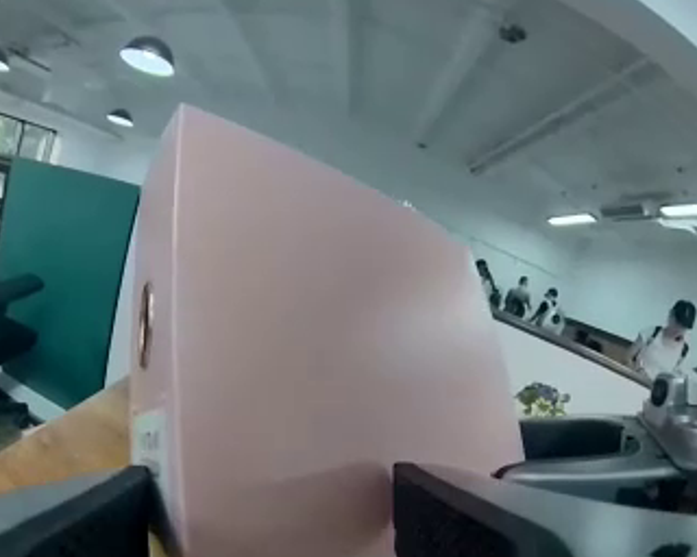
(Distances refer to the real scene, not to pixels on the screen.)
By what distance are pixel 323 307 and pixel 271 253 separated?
0.028m

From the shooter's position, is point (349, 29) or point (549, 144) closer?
point (349, 29)

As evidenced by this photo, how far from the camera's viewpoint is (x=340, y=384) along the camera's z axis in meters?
0.117

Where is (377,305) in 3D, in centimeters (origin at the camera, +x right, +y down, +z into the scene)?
(1.3, 1.1, 14.2)

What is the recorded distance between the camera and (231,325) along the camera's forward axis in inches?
3.90

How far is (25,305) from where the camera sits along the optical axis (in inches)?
30.53

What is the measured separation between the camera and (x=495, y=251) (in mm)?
6064

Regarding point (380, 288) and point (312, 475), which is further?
point (380, 288)

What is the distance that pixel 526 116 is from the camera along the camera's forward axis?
13.332 feet

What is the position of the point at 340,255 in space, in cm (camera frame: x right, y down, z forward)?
(-0.3, -1.0, 13.8)

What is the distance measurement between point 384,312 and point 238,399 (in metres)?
0.074

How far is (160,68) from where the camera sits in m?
2.456

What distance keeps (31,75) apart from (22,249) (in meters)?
5.236

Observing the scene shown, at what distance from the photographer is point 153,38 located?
2.241 meters

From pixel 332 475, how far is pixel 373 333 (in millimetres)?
57

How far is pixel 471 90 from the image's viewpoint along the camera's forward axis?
157.64 inches

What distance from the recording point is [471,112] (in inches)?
175.85

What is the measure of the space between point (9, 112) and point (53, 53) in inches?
50.58

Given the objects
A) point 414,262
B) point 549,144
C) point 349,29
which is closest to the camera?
point 414,262

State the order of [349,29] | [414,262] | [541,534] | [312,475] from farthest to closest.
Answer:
[349,29], [414,262], [312,475], [541,534]

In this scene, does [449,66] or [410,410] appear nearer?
[410,410]

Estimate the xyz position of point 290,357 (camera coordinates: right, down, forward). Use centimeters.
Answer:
(-1.9, 2.7, 10.8)

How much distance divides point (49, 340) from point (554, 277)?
7.189m
